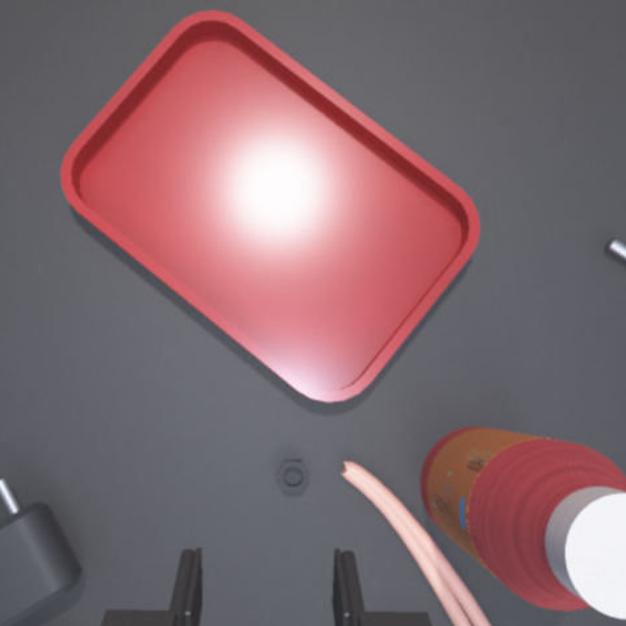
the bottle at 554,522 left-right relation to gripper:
right
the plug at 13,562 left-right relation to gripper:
left
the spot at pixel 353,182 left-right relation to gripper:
right
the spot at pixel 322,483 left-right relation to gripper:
right
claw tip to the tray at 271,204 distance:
183 mm
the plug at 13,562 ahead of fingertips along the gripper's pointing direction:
94 mm
